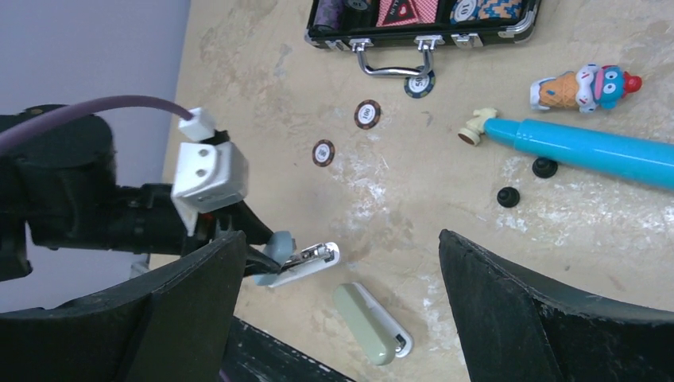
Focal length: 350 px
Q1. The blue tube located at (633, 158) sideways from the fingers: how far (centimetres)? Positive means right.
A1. 22.8

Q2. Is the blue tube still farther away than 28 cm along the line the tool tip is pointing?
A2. no

